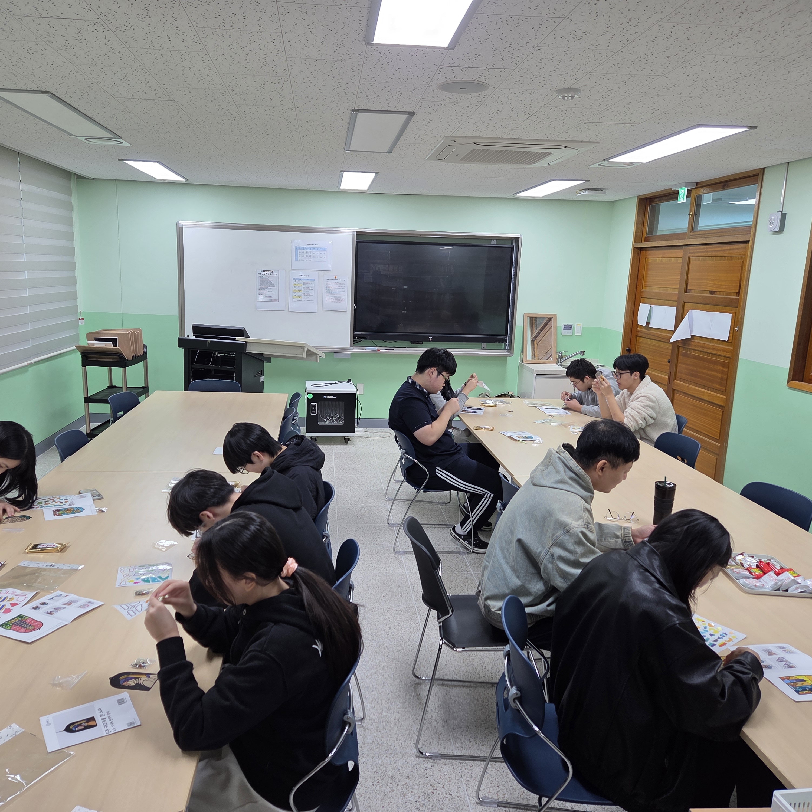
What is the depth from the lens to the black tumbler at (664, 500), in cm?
315.9
